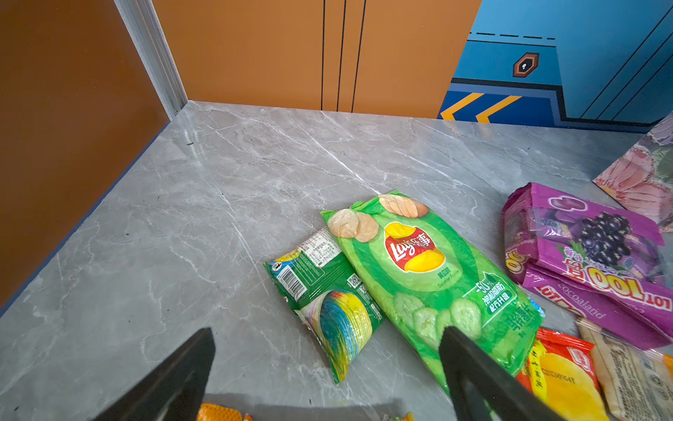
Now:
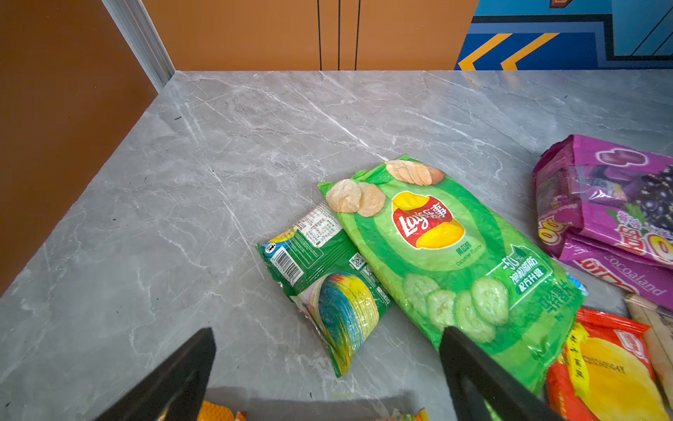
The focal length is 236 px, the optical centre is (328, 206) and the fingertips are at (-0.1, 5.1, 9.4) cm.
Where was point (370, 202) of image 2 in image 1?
[365, 229]
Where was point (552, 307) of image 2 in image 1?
[517, 326]
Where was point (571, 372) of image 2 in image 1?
[532, 382]
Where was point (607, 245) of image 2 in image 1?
[557, 274]
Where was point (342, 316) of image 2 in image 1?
[341, 329]
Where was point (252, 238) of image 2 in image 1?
[258, 257]
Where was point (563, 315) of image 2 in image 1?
[525, 333]
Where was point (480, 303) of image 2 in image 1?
[458, 320]
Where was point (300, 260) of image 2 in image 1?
[304, 278]
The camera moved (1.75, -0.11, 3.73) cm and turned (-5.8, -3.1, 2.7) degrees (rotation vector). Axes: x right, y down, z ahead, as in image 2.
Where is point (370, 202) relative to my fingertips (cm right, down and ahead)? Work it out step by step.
Same point in image 1: (365, 229)
Lens distortion: small
Corrected for the turn = (365, 229) rotated by (5.8, 3.1, -2.7) degrees = (379, 203)
Parallax in x = 379 - 370 = 9 px, too small to triangulate
Depth ~ 24.6 cm
Right of the camera = (x - centre x) * depth / focal length = (370 - 328) * 24.6 / 236 = 4.4 cm
Down from the camera = (y - centre y) * depth / focal length = (202 - 206) * 24.6 / 236 = -0.4 cm
From the fingertips = (right, down, depth) - fingertips = (4.4, -0.4, 24.6) - (-0.1, 5.1, 9.4) = (4.5, -5.5, 15.2) cm
Would closing now pinch that exact spot? no
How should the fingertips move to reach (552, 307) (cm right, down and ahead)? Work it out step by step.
Same point in image 1: (517, 326)
Lens distortion: small
Corrected for the turn = (517, 326) rotated by (5.8, 3.1, -2.7) degrees = (535, 293)
Parallax in x = 535 - 552 = -17 px
Pixels from centre = 535 - 328 = 207 px
Depth = (focal length * move right - pixels from centre * move ahead) / parallax = (236 * 1.75 - 207 * 3.73) / (-17) = (413 - 772.11) / (-17) = -359.11 / (-17) = 21.1 cm
Right of the camera ~ 20.2 cm
Down from the camera ~ 8.5 cm
From the fingertips = (right, down, depth) - fingertips = (20.2, 8.5, 21.1) - (-0.1, 5.1, 9.4) = (20.3, 3.4, 11.7) cm
Would closing now pinch that exact spot? no
